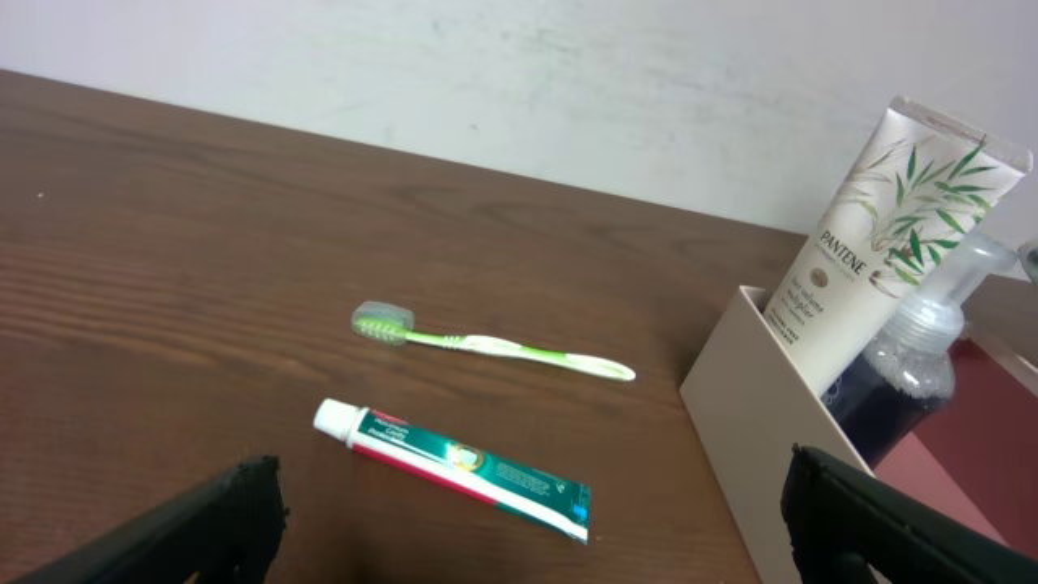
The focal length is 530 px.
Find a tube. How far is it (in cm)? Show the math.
Location: (935, 171)
Edge pixels: (837, 194), (925, 275)
Span in the image = sqrt((925 - 837)^2 + (275 - 194)^2) = 120 px
Real span: about 5.4 cm
Depth = focal length * real span / span in the image = 530 * 5.4 / 120 = 23.9 cm
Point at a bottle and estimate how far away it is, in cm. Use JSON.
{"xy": [896, 386], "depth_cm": 25.5}
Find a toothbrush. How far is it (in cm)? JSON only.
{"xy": [383, 322], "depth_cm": 33.3}
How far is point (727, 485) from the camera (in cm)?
29.4
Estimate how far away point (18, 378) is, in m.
0.256
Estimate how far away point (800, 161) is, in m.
0.607
